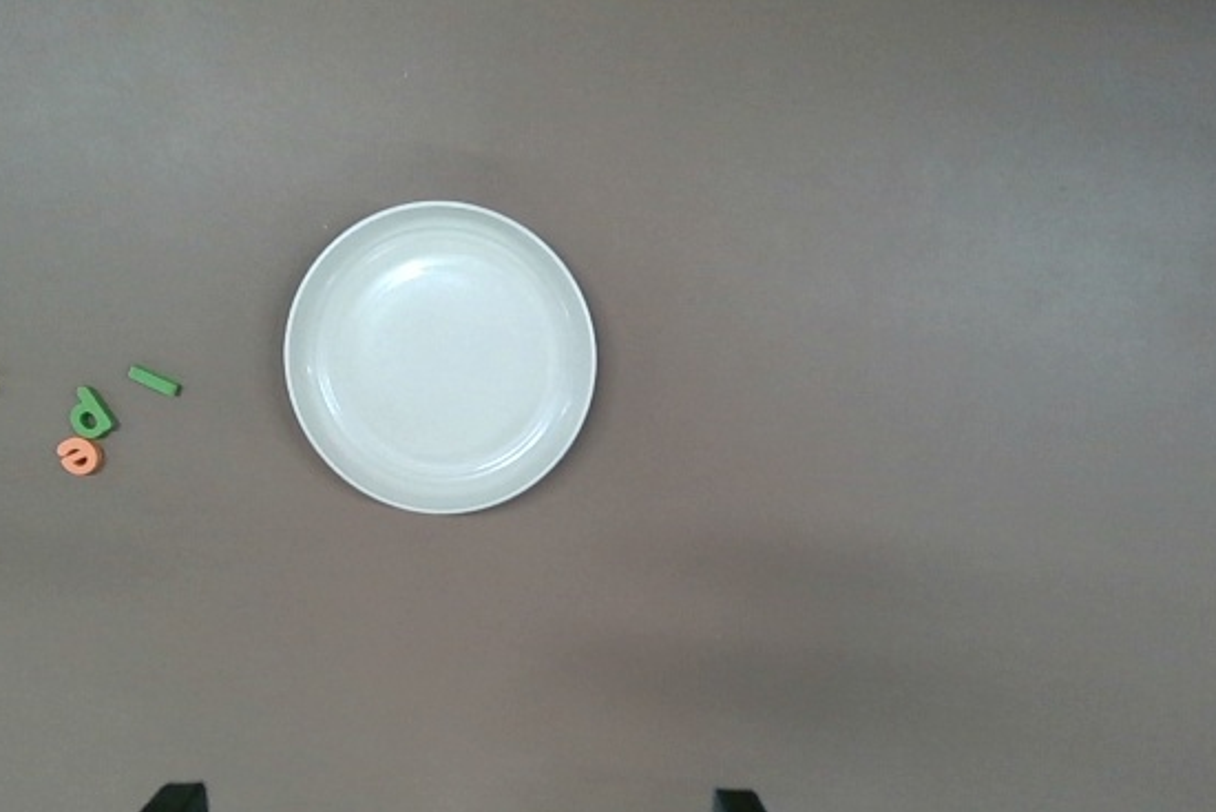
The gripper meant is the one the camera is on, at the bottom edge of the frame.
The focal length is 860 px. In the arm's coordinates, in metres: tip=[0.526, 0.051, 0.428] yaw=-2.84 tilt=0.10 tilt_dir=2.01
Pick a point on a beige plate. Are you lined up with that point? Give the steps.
Beige plate: at (441, 357)
Where the gripper would land: (494, 453)
Offset right in the image ≈ -0.033 m
Offset up in the image ≈ 0.065 m
Image right, in the arm's axes = (cos(yaw), sin(yaw)) = (cos(-2.84), sin(-2.84)) = (-0.955, -0.297)
Image up, in the arm's axes = (-sin(yaw), cos(yaw)) = (0.297, -0.955)
Move = offset right * image right + offset up * image up = -0.033 * (-0.955, -0.297) + 0.065 * (0.297, -0.955) = (0.051, -0.052) m
Target = tip + move = (0.526, 0.051) + (0.051, -0.052) = (0.577, -0.001) m
Length of the move = sqrt(0.051^2 + (-0.052)^2) = 0.073 m
Lined up (within 0.02 m)? 0.073 >= 0.02, so no
